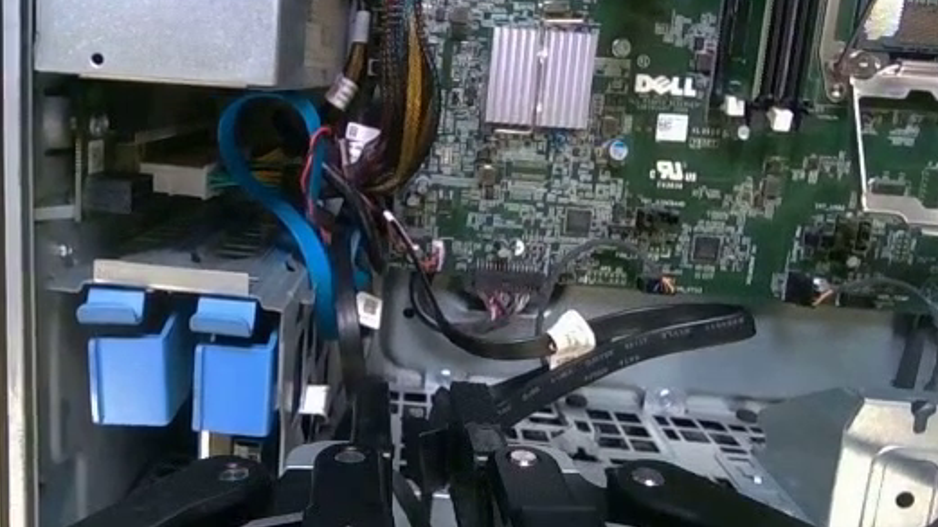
[request] 2 cm wide hole, the silver heatsink at pixel (541, 69) pass or not
Return a boolean.
[reply] false
[request] How far is it from the silver heatsink at pixel (541, 69) over to the motherboard at pixel (706, 90) (cm)? Round it.
[reply] 7 cm
